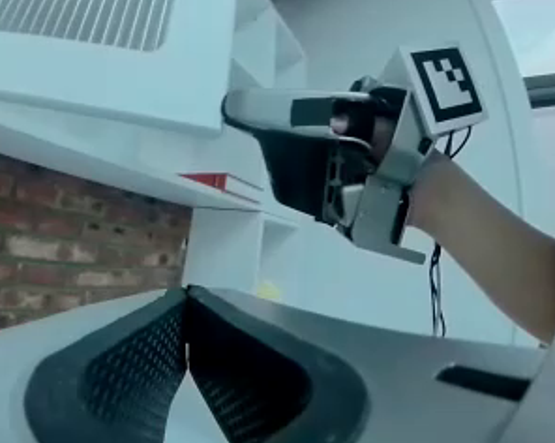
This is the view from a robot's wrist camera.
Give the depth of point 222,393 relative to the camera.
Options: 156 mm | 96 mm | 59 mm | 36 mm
96 mm
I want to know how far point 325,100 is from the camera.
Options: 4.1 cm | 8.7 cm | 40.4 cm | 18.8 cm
18.8 cm
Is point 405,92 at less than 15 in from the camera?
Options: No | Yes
Yes
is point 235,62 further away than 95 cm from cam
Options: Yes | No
No
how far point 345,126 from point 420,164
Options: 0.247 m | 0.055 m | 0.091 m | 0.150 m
0.055 m
